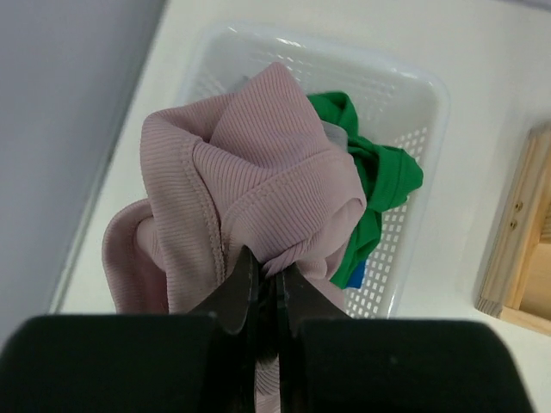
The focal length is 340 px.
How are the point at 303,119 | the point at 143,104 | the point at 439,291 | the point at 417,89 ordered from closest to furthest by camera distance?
the point at 303,119 < the point at 417,89 < the point at 439,291 < the point at 143,104

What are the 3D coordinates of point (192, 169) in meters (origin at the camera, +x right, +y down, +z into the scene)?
(-0.028, -0.013, 0.113)

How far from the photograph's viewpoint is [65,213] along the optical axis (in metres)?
0.448

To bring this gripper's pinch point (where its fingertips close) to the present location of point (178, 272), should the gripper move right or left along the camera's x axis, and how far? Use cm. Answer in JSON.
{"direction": "left", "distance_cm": 3.4}

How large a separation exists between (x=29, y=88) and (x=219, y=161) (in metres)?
0.350

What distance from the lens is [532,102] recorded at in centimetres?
42.4

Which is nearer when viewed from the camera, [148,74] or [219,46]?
[219,46]

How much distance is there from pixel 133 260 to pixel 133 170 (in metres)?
0.324

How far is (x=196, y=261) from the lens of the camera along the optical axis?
119 millimetres

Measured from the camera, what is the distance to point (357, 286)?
1.180 feet

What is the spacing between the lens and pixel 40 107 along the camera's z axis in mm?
363

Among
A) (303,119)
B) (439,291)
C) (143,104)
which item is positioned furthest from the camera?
(143,104)

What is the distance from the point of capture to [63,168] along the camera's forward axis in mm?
425

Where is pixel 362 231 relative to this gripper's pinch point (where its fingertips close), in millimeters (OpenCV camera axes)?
(88, 2, 189)

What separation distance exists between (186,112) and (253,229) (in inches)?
2.27

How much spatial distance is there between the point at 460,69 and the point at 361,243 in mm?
281

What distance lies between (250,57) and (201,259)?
0.311 meters

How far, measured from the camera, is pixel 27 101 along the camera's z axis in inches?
13.58

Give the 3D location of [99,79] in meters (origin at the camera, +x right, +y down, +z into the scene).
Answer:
(-0.233, -0.171, 0.437)

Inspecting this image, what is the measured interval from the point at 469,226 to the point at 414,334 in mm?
448

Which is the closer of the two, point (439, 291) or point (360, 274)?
point (360, 274)

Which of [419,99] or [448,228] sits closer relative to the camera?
[419,99]

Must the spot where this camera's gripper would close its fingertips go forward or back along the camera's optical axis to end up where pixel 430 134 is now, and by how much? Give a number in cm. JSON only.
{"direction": "forward", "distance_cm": 17.6}

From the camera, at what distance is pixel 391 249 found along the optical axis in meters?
0.333

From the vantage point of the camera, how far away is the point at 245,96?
123mm

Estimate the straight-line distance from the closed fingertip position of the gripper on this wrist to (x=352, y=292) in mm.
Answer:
261

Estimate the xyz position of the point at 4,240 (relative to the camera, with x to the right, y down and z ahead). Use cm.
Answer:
(-30.5, 3.5, 37.2)
